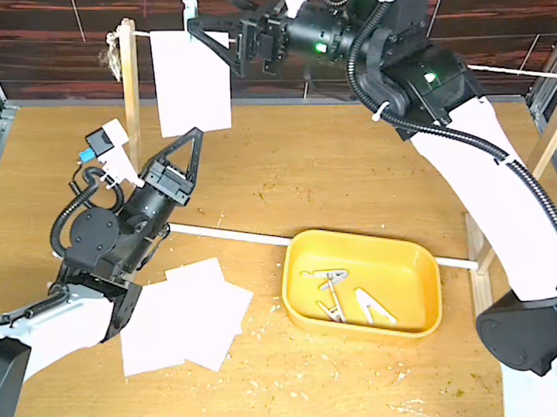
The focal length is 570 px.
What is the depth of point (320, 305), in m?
0.92
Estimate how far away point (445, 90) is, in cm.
51.0
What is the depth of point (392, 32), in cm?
50.9
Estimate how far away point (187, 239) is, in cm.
101.4
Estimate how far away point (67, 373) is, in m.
0.86
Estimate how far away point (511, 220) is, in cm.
48.9
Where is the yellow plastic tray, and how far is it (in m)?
(348, 281), 0.961 m
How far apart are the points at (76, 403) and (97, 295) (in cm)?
30.0
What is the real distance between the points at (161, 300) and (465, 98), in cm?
61.9
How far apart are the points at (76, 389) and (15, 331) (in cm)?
40.8
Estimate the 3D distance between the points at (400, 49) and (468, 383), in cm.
58.5
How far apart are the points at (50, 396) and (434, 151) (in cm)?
67.4
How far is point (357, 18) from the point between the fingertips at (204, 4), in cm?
18.0
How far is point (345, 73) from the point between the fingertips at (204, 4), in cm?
18.2
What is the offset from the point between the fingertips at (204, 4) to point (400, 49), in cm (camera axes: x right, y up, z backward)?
18.8, -6.6, 8.9
